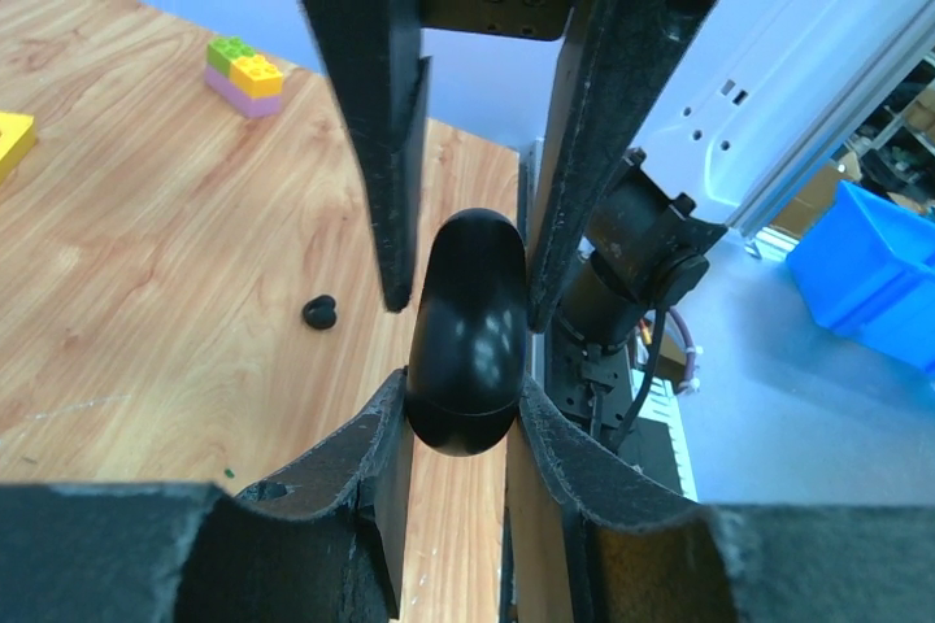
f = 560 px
Q: gripper aperture needed for the glossy black oval pod? Roughly is fine.
A: Maybe 1 in.
Q: Depth to the glossy black oval pod, please. Roughly is fine.
A: Looks like 4 in.
